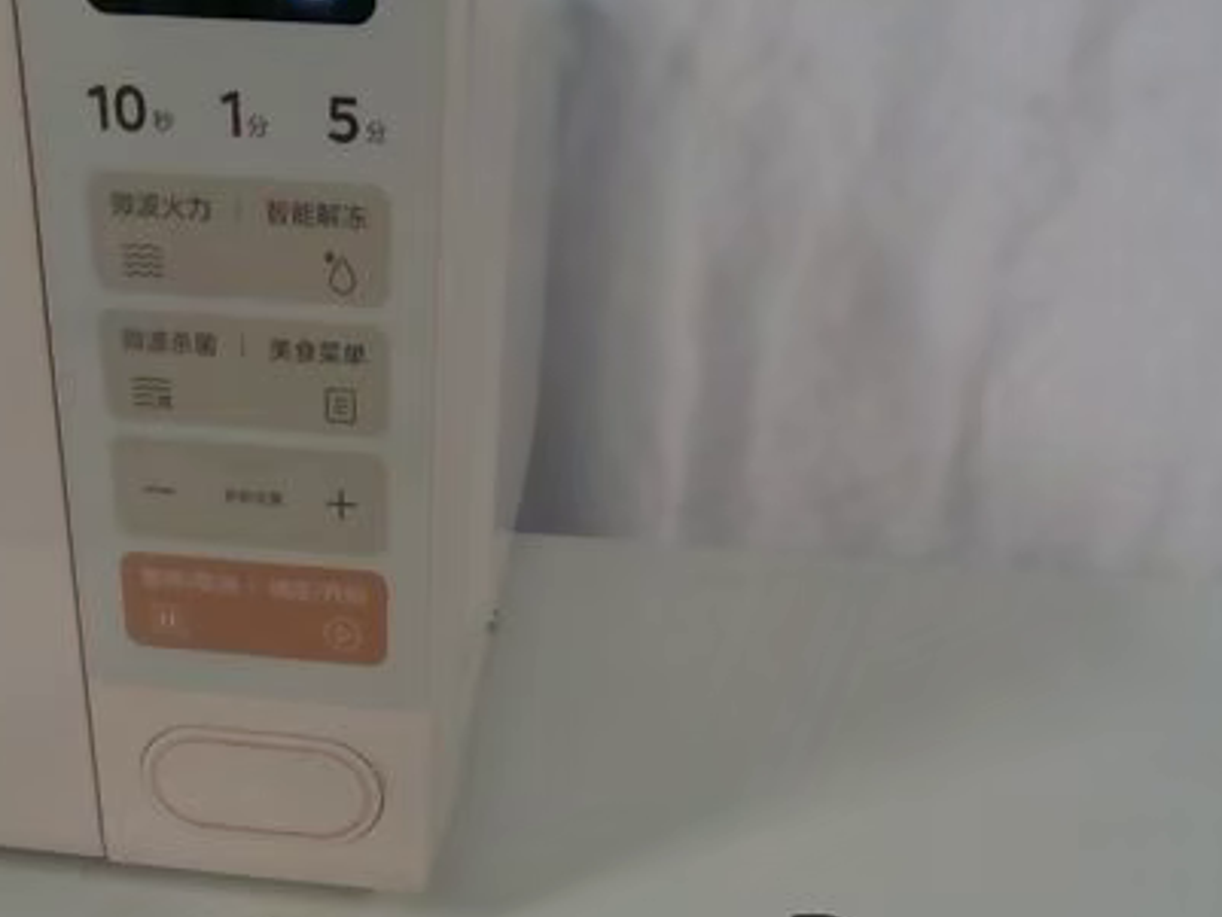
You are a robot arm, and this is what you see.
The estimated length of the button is 0.06 m.
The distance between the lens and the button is 0.28 m.
